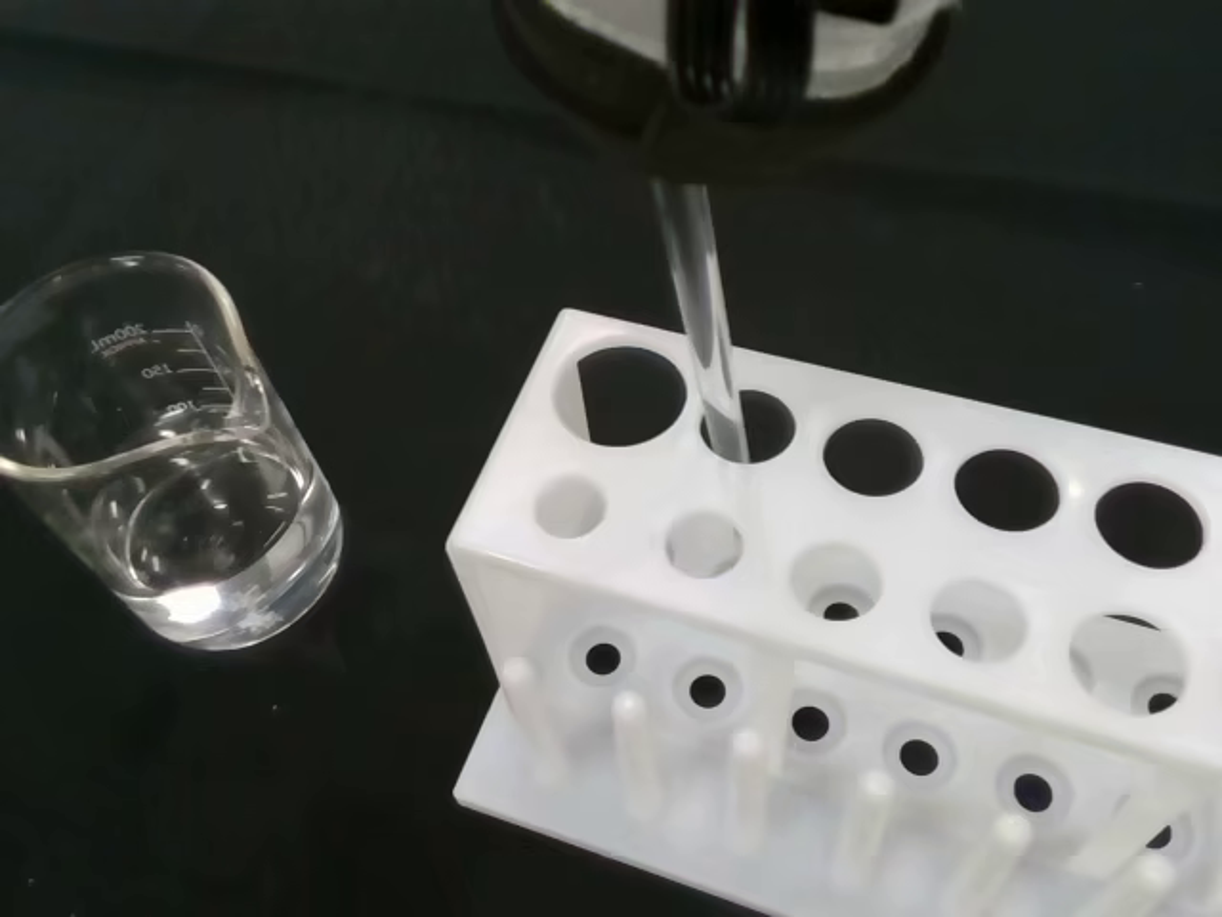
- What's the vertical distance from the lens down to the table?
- 30.6cm
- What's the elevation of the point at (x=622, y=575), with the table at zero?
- 8.8cm
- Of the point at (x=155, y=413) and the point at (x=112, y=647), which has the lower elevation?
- the point at (x=112, y=647)
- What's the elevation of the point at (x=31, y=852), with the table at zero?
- 0.0cm
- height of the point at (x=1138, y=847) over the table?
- 3.3cm
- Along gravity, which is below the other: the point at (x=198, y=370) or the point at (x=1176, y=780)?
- the point at (x=198, y=370)
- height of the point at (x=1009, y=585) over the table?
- 8.7cm
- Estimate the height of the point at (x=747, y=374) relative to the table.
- 8.8cm
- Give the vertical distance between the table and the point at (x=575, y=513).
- 8.0cm
